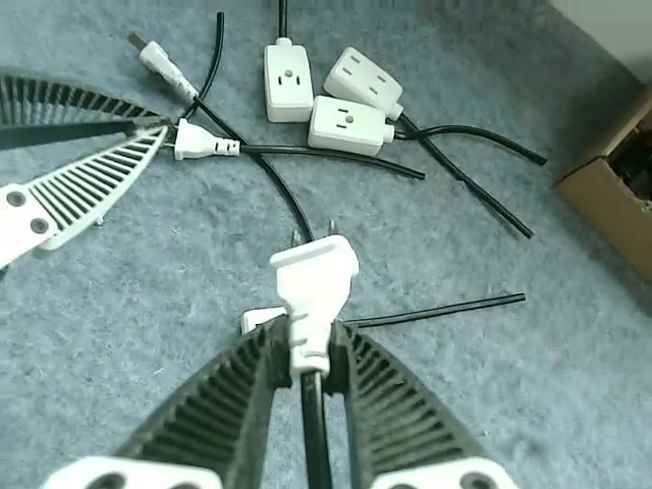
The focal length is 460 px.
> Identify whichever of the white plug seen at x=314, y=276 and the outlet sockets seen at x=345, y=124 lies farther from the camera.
The outlet sockets
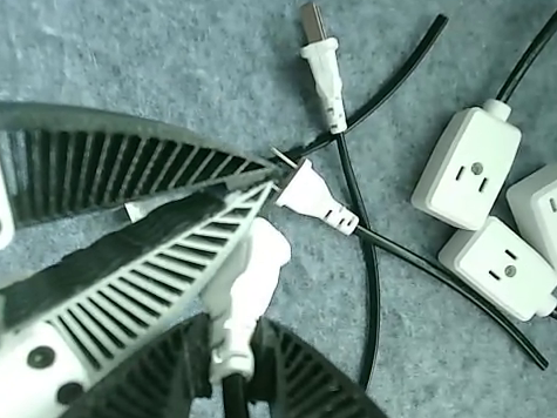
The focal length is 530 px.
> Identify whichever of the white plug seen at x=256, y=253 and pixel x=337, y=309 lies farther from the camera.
Pixel x=337, y=309
